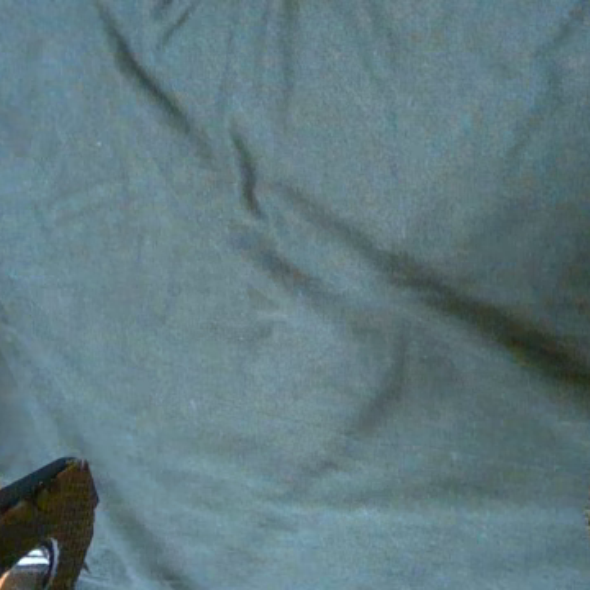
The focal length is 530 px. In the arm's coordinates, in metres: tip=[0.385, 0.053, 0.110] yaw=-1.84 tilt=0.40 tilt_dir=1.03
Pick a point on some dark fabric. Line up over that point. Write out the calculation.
Dark fabric: at (387, 256)
Going straight down, the gripper lands at: (461, 293)
Offset right in the image ≈ -0.030 m
Offset up in the image ≈ 0.011 m
Image right, in the arm's axes = (cos(yaw), sin(yaw)) = (cos(-1.84), sin(-1.84)) = (-0.266, -0.964)
Image up, in the arm's axes = (-sin(yaw), cos(yaw)) = (0.964, -0.266)
Move = offset right · image right + offset up · image up = -0.030 · (-0.266, -0.964) + 0.011 · (0.964, -0.266) = (0.019, 0.026) m
Target = tip + move = (0.385, 0.053) + (0.019, 0.026) = (0.404, 0.079) m
Distance to move = √(0.019² + 0.026²) = 0.032 m
Already lined up (within 0.02 m)? 0.032 ≥ 0.02, so no
